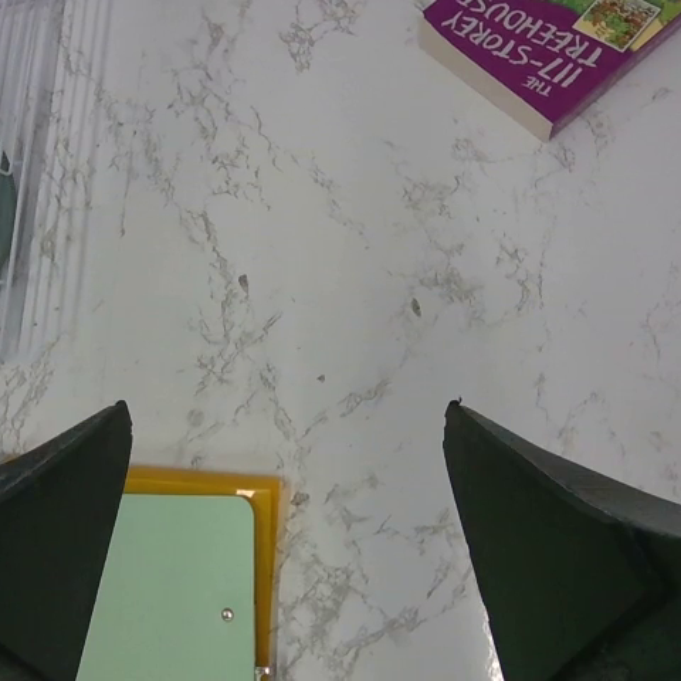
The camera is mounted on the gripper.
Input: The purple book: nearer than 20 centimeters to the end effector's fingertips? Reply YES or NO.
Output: NO.
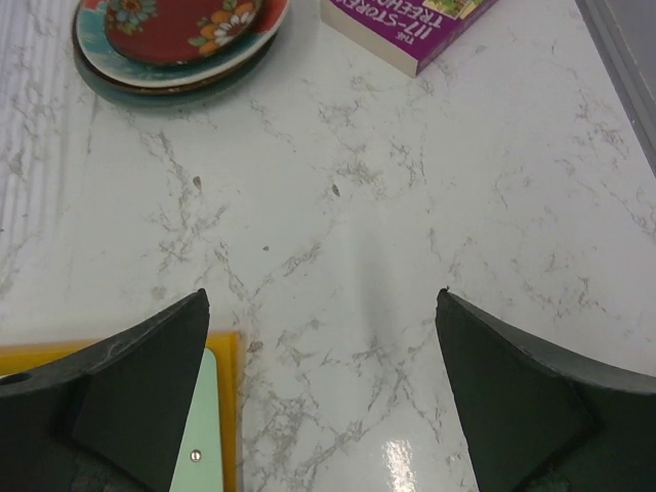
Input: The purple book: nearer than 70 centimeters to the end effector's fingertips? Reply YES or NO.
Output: YES.
